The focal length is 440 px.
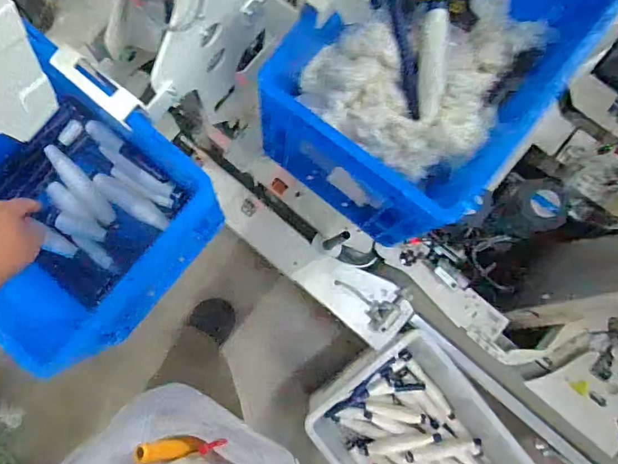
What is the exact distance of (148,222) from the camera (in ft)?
2.350

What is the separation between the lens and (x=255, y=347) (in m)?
1.290

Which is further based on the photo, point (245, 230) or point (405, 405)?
point (405, 405)

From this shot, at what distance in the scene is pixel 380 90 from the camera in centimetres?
64.0

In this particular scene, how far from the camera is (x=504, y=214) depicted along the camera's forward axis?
1207 millimetres

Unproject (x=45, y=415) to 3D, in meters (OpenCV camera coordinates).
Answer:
(-0.791, 0.548, 1.252)

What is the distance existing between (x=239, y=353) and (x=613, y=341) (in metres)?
0.906

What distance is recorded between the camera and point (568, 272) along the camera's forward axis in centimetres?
113.9

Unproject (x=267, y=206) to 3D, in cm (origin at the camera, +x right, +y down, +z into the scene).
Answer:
(-11.2, -6.7, 111.8)

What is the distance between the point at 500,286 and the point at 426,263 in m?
0.249

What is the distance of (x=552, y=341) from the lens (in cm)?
117.4

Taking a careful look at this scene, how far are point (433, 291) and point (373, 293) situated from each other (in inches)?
5.75

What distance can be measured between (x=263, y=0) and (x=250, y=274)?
33.12 inches

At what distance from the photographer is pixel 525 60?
686 millimetres

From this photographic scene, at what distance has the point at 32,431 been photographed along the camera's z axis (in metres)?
1.230

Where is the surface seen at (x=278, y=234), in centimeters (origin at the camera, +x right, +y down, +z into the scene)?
(-8.6, 0.5, 113.3)

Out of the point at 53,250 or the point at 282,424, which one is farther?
the point at 282,424

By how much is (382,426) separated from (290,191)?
2.206ft

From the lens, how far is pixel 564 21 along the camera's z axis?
649 mm

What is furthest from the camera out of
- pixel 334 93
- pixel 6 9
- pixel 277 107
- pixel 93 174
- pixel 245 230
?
pixel 245 230

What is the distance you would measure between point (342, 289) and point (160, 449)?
2.400ft

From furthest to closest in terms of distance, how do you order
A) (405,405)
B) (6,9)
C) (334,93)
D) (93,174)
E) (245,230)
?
1. (405,405)
2. (245,230)
3. (93,174)
4. (334,93)
5. (6,9)

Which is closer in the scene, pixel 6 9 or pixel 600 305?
pixel 6 9
